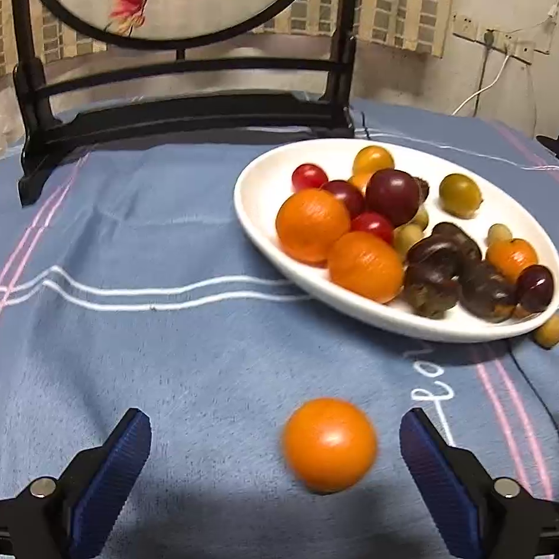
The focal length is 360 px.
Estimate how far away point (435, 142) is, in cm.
43.7
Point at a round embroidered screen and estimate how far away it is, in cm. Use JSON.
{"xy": [184, 106], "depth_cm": 33.2}
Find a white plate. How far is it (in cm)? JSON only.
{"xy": [265, 209], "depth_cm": 25.7}
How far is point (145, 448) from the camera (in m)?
0.11
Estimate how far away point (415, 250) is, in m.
0.20
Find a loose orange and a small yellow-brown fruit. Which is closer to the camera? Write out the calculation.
Loose orange: pixel (328, 444), depth ≈ 12.8 cm
Small yellow-brown fruit: pixel (549, 331), depth ≈ 19.1 cm
Depths: 12.8 < 19.1
Answer: loose orange
